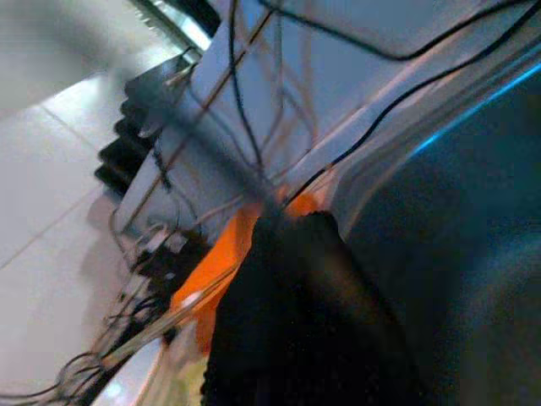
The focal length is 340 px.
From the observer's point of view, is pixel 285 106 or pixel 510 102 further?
pixel 285 106

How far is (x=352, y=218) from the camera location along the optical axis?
32.0cm

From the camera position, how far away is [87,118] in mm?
897

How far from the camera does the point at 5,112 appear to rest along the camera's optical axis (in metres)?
0.799

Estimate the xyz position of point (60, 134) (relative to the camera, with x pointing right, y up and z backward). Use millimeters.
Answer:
(-526, 164, -844)

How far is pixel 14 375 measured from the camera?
631 mm

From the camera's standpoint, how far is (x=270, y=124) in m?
0.457

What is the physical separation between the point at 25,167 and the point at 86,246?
0.756 feet

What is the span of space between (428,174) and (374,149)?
3.18 inches

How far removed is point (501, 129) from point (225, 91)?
31.4 cm

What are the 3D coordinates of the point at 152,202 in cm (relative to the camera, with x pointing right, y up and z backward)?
(-24.9, -0.6, -71.6)

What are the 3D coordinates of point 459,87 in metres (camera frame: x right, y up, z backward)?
(0.171, 0.101, -0.305)

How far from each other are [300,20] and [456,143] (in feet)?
0.652

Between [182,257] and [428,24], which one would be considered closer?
[428,24]

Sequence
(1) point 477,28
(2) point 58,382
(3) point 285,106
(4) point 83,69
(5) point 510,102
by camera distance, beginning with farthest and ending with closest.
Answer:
1. (4) point 83,69
2. (2) point 58,382
3. (3) point 285,106
4. (1) point 477,28
5. (5) point 510,102

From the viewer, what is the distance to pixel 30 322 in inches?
26.55

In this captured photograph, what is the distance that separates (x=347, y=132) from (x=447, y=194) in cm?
15.5

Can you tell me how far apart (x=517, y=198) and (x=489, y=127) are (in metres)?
0.070

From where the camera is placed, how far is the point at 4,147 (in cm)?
76.9

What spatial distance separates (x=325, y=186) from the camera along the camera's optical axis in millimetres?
419

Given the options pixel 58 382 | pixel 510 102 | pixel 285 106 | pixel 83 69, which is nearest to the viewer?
pixel 510 102

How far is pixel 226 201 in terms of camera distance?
1.983ft

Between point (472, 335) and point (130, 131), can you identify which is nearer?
point (472, 335)
